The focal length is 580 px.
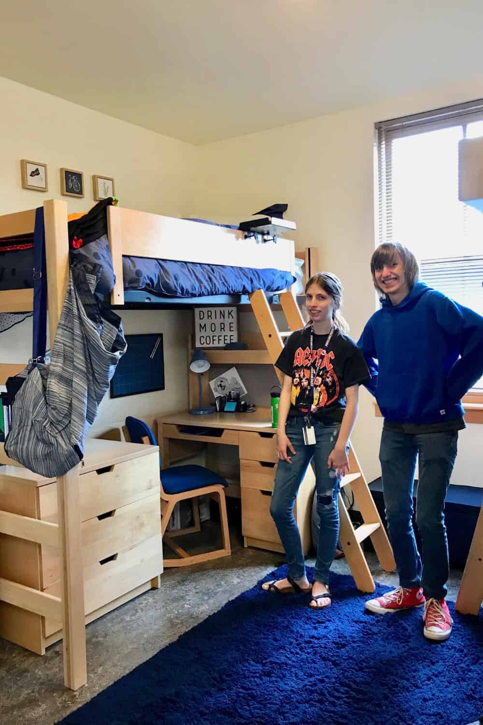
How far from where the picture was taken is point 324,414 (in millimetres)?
2400

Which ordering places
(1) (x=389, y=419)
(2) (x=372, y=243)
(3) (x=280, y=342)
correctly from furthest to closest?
(2) (x=372, y=243) > (3) (x=280, y=342) > (1) (x=389, y=419)

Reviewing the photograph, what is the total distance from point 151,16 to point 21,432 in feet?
5.51

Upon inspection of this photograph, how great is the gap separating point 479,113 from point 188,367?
7.39 feet

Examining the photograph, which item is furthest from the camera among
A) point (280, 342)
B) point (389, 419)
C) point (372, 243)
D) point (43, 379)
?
point (372, 243)

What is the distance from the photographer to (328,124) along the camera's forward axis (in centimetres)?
343

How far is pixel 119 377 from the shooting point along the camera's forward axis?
337 centimetres

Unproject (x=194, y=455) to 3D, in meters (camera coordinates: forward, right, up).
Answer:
(3.88, -0.31, -0.62)

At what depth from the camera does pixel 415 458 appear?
2.27m

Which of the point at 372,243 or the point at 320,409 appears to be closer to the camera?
the point at 320,409

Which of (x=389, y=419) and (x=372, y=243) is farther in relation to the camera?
(x=372, y=243)

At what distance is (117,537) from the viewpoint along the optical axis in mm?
2443

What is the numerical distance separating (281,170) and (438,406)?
209 centimetres

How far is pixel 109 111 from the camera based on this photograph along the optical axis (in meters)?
3.26

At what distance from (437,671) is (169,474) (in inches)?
64.0

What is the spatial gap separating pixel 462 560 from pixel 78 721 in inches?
73.3

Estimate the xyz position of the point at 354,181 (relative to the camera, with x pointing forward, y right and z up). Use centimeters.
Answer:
(337, 66, 106)

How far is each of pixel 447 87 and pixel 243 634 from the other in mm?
2844

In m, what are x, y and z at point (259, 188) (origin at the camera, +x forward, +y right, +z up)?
(3.73, 0.11, 1.13)

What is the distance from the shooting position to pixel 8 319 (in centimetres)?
263

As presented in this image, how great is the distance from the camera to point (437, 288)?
10.6 ft

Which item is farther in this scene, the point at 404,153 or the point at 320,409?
the point at 404,153

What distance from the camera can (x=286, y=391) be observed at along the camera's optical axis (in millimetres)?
2484
